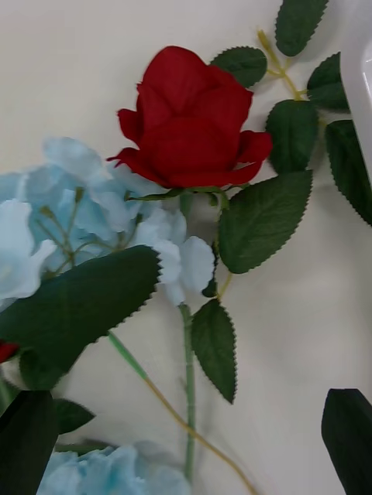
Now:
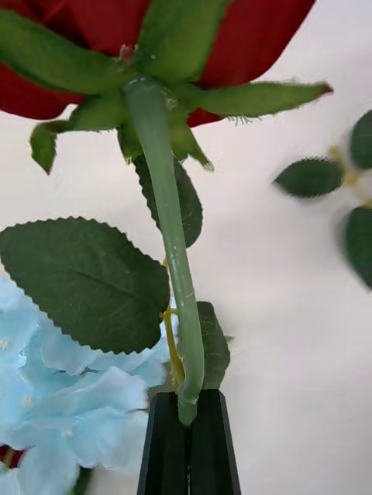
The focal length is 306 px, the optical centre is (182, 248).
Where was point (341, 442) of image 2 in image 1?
[268, 334]
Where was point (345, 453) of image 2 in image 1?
[271, 344]
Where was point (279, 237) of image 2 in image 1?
hidden
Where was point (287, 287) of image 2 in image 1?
hidden
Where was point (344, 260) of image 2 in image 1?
[275, 157]
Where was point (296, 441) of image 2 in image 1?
hidden
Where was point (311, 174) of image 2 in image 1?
[239, 66]
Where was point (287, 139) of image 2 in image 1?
[217, 30]
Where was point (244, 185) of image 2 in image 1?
hidden
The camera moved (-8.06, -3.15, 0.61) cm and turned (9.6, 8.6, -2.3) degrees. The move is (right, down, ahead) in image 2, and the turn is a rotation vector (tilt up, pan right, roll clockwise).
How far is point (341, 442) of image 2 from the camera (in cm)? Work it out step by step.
Same point in image 1: (268, 334)
Lens distortion: small
With the camera's turn undone = (268, 334) rotated by (-9.6, -8.6, 2.3) degrees = (219, 392)
Shift in x = 219 − 341 = -122 px
Pixels from centre = 219 − 182 = 37 px
Depth = (focal length × move right − pixels from centre × move ahead) / shift = (306 × (-8.06) − 37 × 0.61) / (-122) = (-2466.36 − 22.57) / (-122) = -2488.93 / (-122) = 20.4 cm
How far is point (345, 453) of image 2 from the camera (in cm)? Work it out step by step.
Same point in image 1: (271, 344)
Lens distortion: too large to triangulate
Depth ≈ 20.1 cm
